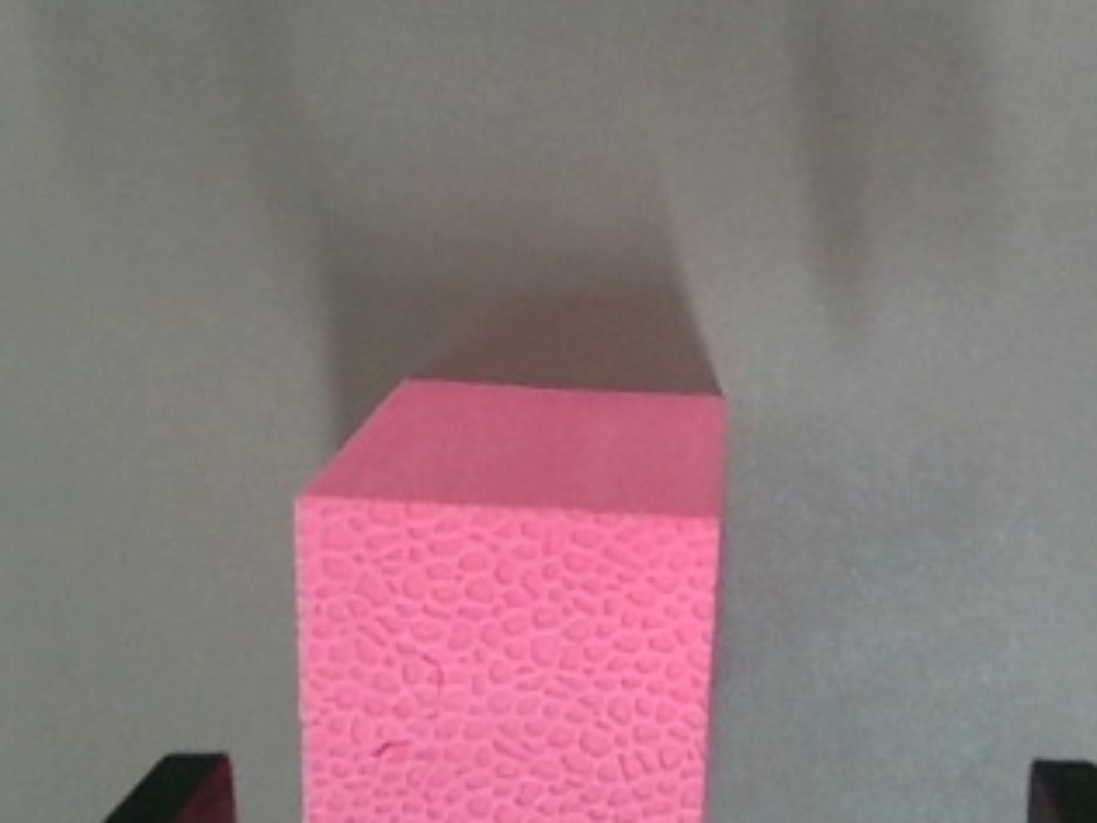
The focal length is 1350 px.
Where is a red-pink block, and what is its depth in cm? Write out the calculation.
Location: (508, 546)
Endpoints: (300, 621), (709, 645)
Size in pixels = sqrt((709 - 300)^2 + (645 - 621)^2) = 410 px
Actual size: about 5.9 cm
Distance = focal length * actual size / size in pixels = 1350 * 5.9 / 410 = 19.4 cm
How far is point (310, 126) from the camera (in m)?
0.237
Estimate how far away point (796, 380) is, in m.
0.245
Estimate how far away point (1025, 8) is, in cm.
23.0
